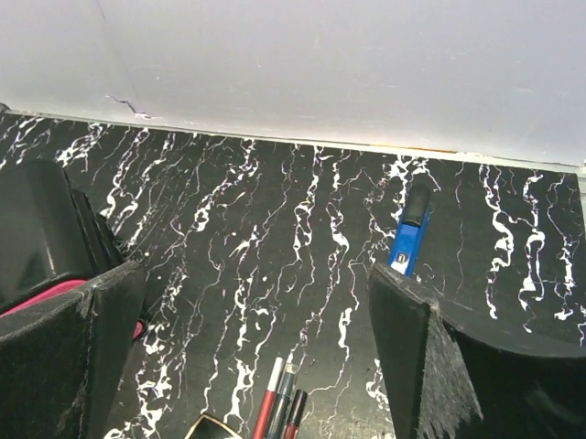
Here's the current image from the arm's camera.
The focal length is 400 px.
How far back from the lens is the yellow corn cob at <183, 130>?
I don't see any yellow corn cob in this image.
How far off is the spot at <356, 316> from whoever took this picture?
Around 51.0 cm.
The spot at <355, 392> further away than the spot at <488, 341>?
Yes.
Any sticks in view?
Yes.
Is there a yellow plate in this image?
No.
